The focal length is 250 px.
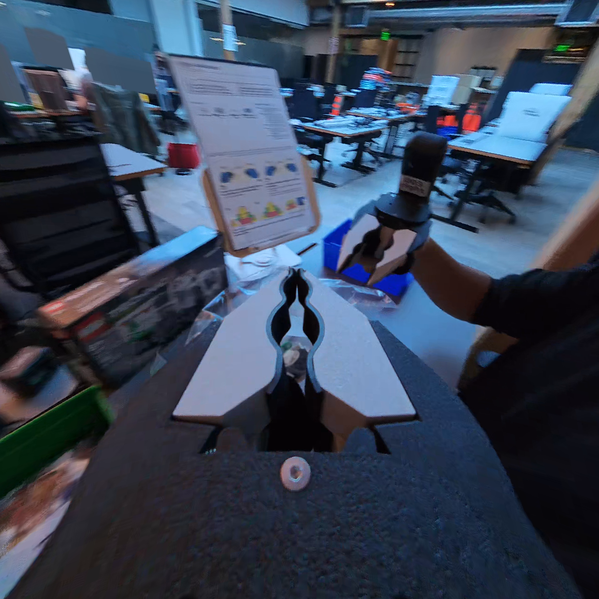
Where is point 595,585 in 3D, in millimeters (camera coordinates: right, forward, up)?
(297, 252, -287)

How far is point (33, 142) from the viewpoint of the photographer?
873mm

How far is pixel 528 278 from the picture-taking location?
430 mm

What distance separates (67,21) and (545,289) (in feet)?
25.044

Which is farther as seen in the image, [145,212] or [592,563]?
[145,212]

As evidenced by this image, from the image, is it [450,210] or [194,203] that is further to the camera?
[450,210]

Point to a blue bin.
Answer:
[333, 253]

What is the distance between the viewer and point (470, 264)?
7.761 ft

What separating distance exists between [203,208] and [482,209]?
357.7 cm

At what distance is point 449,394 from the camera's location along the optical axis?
0.070 metres

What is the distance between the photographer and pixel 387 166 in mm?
4543

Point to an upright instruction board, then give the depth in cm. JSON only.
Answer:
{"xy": [242, 153], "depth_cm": 64.7}

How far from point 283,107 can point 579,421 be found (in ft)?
2.929

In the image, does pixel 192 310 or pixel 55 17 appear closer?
pixel 192 310

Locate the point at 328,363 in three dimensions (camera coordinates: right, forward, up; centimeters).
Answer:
(0.9, 7.9, -2.0)

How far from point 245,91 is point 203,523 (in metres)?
0.839

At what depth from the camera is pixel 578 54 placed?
478.7cm

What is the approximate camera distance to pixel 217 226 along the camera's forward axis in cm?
62.7

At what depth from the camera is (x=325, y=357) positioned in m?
0.081
